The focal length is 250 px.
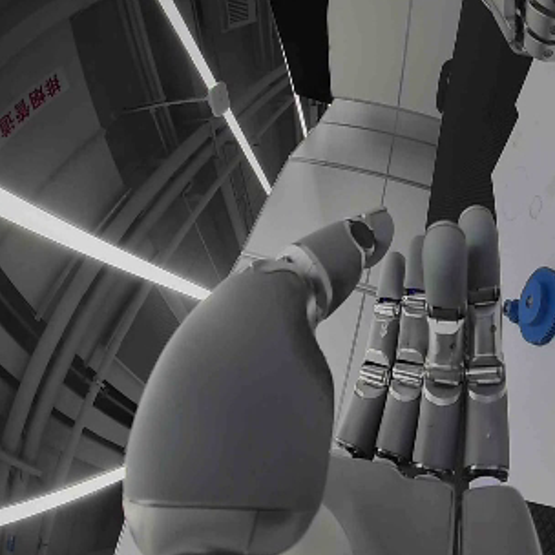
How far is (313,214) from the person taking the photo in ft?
5.609

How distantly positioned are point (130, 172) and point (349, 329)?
237.8cm

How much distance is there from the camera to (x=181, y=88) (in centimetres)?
253.7

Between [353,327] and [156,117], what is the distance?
2581mm

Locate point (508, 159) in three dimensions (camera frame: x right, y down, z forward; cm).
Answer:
(31.3, -14.8, 23.5)

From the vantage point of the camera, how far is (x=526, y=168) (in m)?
0.185

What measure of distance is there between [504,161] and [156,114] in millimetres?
2923

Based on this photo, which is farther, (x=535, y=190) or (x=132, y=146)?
(x=132, y=146)

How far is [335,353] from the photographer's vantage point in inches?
46.76

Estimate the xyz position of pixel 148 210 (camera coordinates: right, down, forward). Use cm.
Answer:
(-115.6, -48.7, 207.7)

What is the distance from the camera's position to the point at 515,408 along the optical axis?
0.487 feet

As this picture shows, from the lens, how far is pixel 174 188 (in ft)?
7.272

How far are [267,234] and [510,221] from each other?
1548 mm

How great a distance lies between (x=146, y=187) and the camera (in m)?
1.957

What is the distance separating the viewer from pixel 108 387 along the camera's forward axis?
2006 mm

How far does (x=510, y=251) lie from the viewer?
0.694 feet

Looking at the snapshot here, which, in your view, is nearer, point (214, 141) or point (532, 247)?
point (532, 247)

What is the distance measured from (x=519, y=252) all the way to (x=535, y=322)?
0.099 metres

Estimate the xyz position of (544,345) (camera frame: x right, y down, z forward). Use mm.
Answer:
(230, 42, 126)

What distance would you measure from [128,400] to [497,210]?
2.819 metres
